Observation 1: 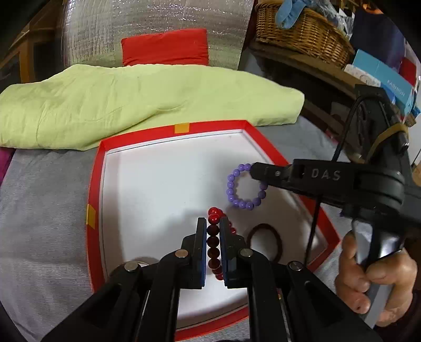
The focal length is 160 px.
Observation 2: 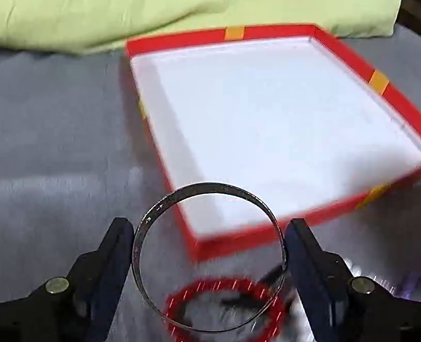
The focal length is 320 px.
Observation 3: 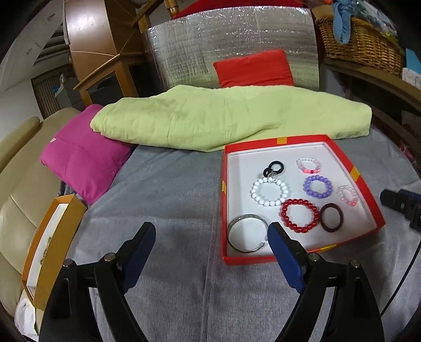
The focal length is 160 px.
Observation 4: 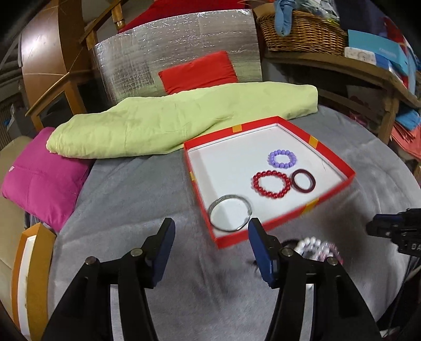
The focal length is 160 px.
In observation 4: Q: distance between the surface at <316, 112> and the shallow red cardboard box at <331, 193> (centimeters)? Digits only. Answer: 42.8
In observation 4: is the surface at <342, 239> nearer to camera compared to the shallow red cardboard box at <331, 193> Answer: yes
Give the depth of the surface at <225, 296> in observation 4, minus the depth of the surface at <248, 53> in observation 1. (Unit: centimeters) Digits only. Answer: -56.7
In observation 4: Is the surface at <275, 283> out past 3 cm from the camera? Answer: yes
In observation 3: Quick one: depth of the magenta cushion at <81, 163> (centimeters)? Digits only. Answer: 37.8
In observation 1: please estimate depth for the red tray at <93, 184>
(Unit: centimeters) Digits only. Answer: 15.9
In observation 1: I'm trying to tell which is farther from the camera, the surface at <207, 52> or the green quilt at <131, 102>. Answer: surface at <207, 52>
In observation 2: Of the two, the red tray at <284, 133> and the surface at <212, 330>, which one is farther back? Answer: red tray at <284, 133>
